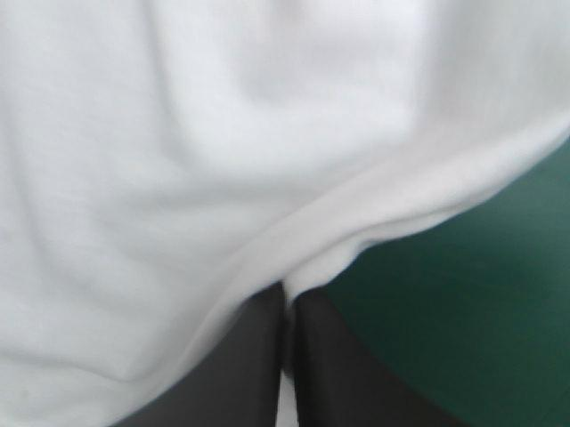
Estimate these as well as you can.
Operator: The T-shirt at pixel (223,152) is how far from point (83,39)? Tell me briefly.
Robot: Looks like 2.0 inches.
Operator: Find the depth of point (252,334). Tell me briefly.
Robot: Looks like 3.4 inches.
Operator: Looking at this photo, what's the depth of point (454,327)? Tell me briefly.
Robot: It's about 5.0 inches away.
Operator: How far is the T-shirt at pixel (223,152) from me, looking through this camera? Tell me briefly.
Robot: Roughly 4.8 inches.
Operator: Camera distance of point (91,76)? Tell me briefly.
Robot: About 5.0 inches.
